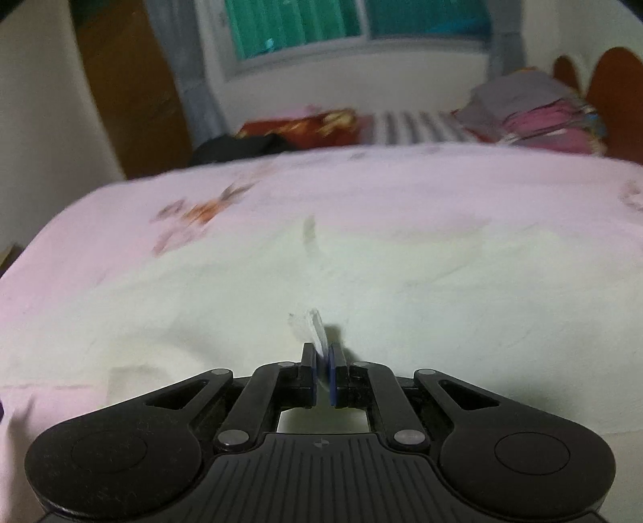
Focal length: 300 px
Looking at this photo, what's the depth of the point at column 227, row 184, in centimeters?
35.9 centimeters
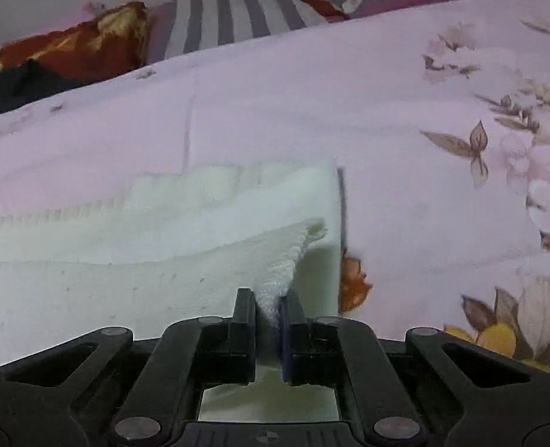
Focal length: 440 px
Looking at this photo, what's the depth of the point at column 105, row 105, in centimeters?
39.2 centimeters
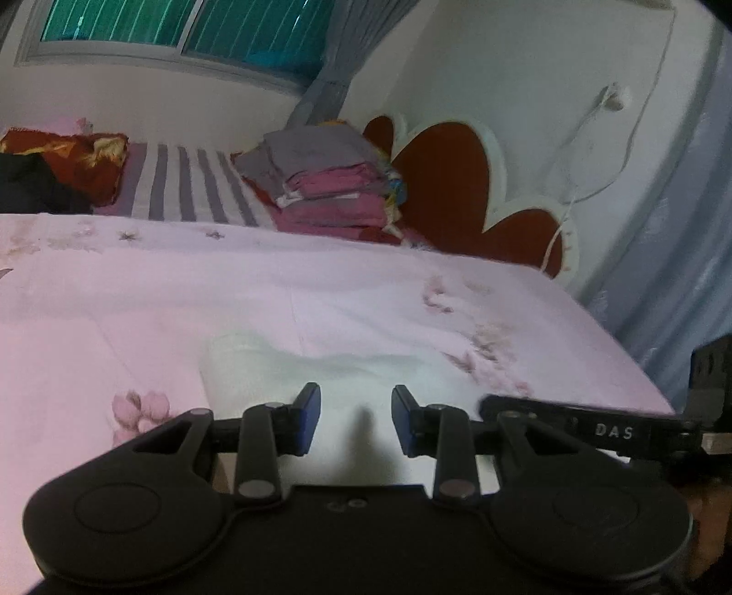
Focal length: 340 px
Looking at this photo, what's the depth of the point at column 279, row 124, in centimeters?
154.9 centimeters
